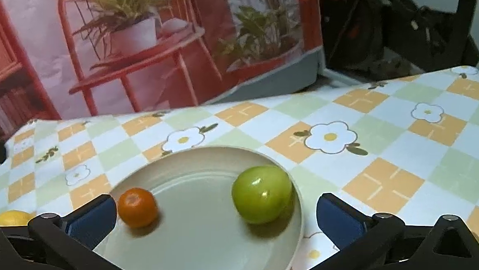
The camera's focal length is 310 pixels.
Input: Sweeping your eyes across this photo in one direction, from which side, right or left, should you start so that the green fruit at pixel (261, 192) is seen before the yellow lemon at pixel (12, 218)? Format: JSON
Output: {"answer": "right"}
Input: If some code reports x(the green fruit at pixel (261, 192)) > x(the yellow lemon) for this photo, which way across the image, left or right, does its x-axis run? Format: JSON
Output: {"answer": "right"}
